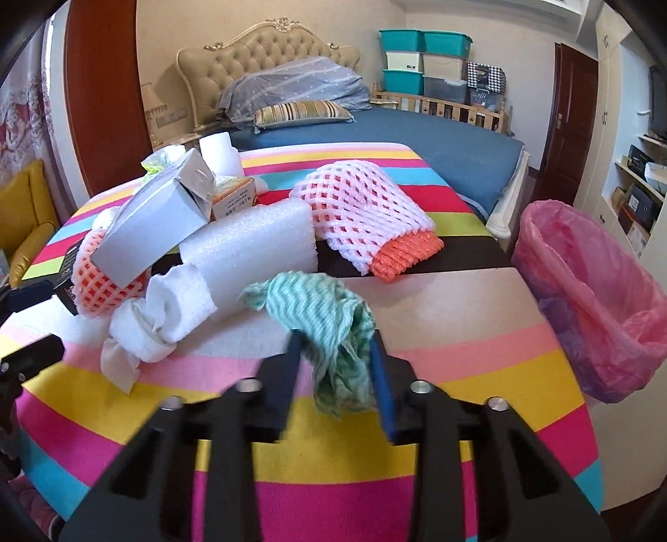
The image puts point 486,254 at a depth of 197 millimetres.
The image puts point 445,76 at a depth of 2173 millimetres.
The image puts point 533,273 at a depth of 165 millimetres.
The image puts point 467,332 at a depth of 142 millimetres.
